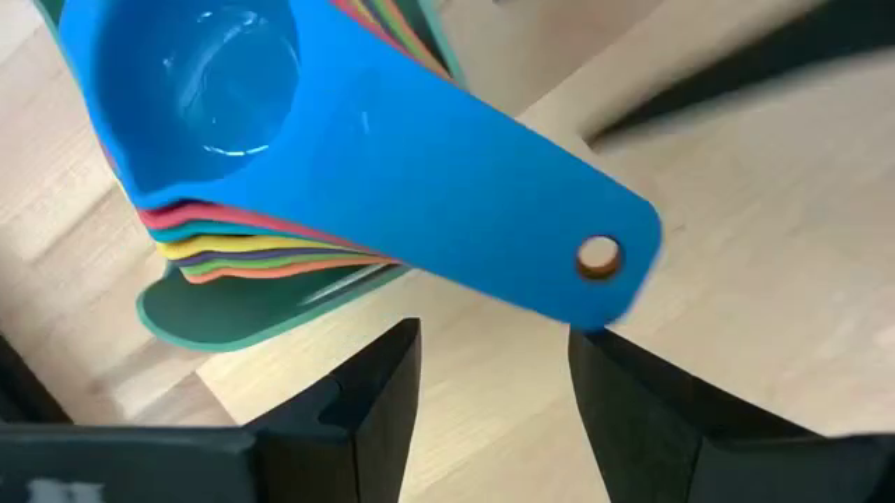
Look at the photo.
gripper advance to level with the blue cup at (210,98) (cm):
1.8
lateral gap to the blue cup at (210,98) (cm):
left 6.8
